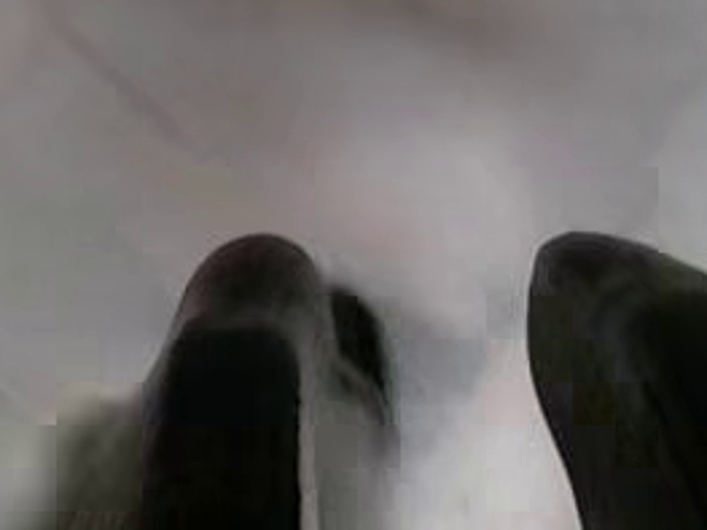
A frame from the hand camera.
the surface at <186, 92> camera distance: 63 cm
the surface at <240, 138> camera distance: 63 cm
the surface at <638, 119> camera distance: 62 cm
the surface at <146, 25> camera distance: 63 cm
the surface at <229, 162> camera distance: 63 cm
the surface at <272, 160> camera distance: 63 cm
